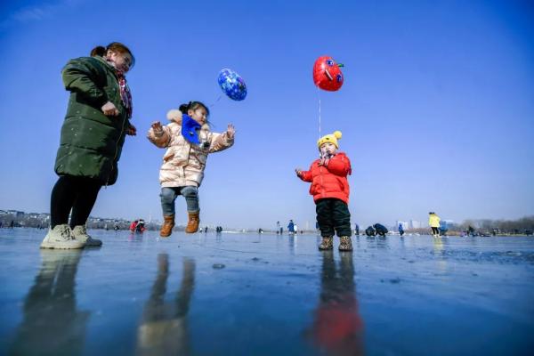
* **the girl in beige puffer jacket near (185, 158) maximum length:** 1.15 metres
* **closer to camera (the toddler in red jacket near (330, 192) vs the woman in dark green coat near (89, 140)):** the woman in dark green coat
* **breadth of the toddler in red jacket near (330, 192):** 0.33 metres
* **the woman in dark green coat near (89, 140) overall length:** 1.35 metres
